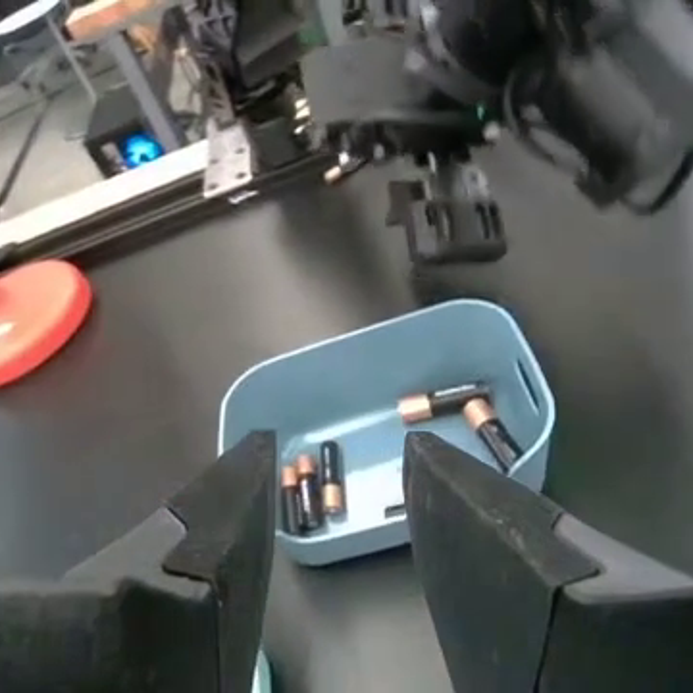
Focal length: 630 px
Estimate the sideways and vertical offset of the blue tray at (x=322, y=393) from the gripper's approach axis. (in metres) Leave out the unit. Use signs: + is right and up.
(0.010, -0.089)
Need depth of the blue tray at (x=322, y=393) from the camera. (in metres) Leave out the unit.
0.358
